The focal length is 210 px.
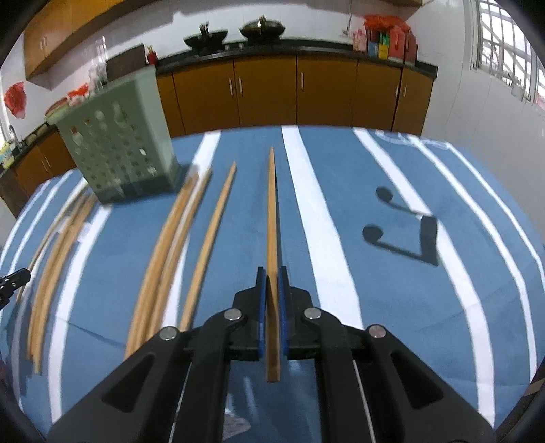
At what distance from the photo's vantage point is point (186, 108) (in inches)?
44.13

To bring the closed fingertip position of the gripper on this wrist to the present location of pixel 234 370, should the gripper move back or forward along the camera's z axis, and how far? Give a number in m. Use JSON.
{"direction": "back", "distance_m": 0.023}

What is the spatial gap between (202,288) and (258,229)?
7.1 cm

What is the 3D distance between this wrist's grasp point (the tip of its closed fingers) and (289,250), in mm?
44

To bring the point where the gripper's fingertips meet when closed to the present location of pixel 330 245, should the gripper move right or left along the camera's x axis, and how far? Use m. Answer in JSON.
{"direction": "right", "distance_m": 0.048}

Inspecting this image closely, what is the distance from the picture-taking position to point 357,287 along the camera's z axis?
0.143 m

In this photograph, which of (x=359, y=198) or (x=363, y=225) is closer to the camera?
(x=363, y=225)

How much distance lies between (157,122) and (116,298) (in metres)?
0.183

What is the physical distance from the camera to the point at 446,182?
9.36 inches

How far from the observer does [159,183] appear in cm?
22.2

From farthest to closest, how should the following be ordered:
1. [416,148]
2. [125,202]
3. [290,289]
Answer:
1. [416,148]
2. [125,202]
3. [290,289]

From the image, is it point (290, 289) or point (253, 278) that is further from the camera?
point (253, 278)

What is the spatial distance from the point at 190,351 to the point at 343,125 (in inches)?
62.44

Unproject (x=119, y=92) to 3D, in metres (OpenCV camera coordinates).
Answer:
(-0.143, -0.122, 0.128)

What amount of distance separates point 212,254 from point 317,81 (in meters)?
1.355

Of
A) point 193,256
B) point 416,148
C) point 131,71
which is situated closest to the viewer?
point 193,256

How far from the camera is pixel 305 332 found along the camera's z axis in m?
0.072

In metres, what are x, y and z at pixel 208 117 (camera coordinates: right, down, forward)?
(-0.408, -0.682, 1.196)

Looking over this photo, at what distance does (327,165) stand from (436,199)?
0.157 meters

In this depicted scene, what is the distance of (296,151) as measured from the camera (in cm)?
27.9

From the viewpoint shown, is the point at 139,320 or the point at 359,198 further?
the point at 359,198

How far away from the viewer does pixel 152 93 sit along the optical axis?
0.531ft

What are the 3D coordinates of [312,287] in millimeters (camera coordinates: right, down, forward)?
(29, 48, 146)

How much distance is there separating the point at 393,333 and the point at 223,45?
1.632m

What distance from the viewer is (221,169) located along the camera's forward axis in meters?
0.254

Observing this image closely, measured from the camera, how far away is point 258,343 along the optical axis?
0.218 feet

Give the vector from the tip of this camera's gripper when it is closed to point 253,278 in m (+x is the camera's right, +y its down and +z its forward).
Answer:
(-0.014, 0.006, 0.023)
